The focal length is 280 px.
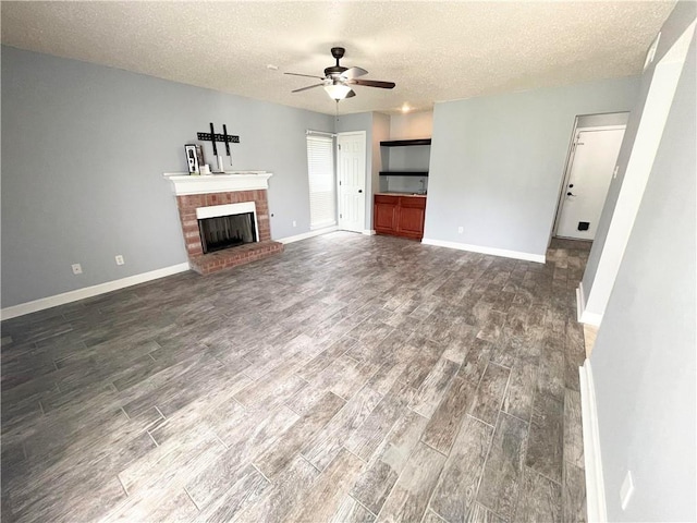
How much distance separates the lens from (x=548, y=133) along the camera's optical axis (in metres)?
3.92

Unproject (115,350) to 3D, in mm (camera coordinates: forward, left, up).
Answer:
(2311, 1948, -744)

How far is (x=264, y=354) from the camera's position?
7.43 feet

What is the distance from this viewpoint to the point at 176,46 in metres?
2.55

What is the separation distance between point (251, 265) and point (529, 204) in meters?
4.42

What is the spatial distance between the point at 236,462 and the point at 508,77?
462cm

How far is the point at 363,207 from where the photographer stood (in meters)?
6.12

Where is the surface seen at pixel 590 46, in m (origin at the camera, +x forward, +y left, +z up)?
(2.52, -2.21, 1.96)

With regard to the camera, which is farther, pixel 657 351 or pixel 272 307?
pixel 272 307

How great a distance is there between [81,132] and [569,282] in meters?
6.06

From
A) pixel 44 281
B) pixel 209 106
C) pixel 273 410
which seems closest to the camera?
pixel 273 410

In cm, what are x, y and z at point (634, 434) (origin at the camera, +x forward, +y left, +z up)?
(106, -110, -66)

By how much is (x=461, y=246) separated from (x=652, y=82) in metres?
3.14

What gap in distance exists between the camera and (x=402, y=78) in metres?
3.49

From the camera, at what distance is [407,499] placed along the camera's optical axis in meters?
1.27

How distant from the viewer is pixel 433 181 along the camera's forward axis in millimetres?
5043

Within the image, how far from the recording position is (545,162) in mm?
4016

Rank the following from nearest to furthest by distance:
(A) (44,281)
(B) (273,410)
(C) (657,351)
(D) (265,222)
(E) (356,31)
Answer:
(C) (657,351)
(B) (273,410)
(E) (356,31)
(A) (44,281)
(D) (265,222)

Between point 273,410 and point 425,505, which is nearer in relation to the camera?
point 425,505

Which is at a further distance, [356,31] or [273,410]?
[356,31]

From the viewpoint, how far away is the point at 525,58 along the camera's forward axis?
9.20 ft

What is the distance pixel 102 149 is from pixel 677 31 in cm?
508

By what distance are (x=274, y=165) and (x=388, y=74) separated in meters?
2.50
